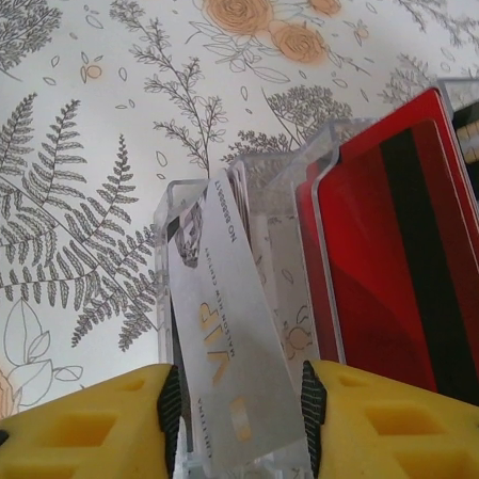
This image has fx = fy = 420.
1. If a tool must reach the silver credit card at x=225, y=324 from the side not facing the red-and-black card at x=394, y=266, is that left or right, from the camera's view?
left
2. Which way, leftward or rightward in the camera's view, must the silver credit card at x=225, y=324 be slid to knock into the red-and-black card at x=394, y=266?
rightward
